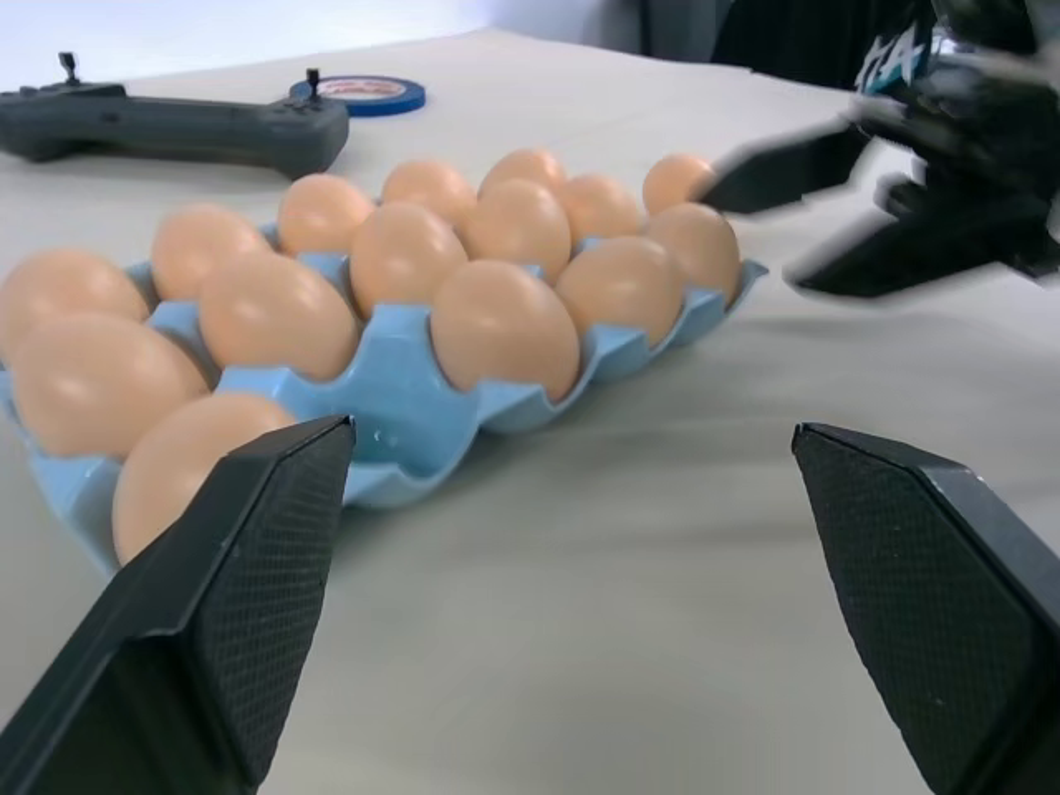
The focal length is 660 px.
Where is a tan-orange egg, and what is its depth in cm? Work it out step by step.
Pixel: (502, 327)
Endpoints: (430, 319), (578, 337)
Size in pixels = sqrt((578 - 430)**2 + (337 - 319)**2) = 149 px
True size ~ 4.3 cm
Depth = focal length * true size / size in pixels = 660 * 4.3 / 149 = 19.0 cm
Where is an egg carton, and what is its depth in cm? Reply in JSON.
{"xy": [418, 426], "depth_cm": 19.1}
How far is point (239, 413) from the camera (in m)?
0.153
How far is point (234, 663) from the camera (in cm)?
6.2
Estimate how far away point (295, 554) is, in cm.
7.7
